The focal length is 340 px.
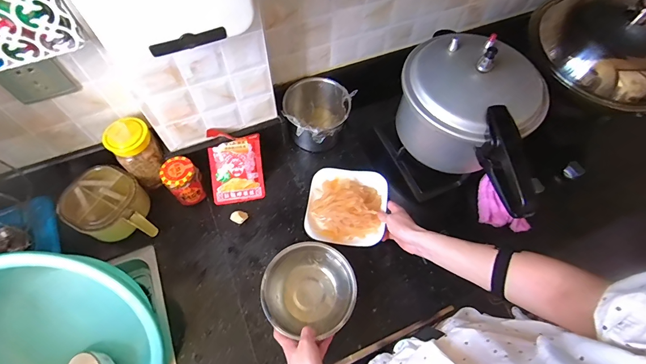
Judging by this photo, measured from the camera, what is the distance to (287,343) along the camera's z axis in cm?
56.7

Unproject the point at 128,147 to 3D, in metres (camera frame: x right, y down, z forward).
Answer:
(-0.375, -0.067, 0.649)

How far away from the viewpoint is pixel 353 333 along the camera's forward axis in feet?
2.15

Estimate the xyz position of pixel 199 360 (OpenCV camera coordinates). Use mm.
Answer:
(-229, 332, 626)

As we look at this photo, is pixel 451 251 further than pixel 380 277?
No

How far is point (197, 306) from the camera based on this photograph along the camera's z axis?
2.179 feet

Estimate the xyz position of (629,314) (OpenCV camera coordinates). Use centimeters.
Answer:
(25.5, 11.0, 27.8)

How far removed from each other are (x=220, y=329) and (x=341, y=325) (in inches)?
9.41

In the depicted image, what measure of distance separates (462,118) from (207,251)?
1.862 feet

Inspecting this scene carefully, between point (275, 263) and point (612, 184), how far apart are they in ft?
2.64

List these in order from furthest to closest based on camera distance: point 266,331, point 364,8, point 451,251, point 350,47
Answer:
1. point 350,47
2. point 364,8
3. point 266,331
4. point 451,251

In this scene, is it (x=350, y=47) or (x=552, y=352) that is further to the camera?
(x=350, y=47)

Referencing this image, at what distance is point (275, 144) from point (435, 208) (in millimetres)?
464

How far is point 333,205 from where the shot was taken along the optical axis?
720mm

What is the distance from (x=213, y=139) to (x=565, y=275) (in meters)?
0.66

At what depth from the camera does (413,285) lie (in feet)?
2.28

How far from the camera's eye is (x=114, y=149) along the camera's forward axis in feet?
2.11

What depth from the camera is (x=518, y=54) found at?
2.117 feet

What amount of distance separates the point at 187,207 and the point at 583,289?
28.73 inches

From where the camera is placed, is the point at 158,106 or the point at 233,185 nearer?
the point at 158,106

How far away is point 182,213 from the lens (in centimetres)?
76.0

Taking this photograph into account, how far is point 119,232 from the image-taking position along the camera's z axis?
679mm

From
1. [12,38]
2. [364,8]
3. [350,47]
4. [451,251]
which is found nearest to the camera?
[12,38]
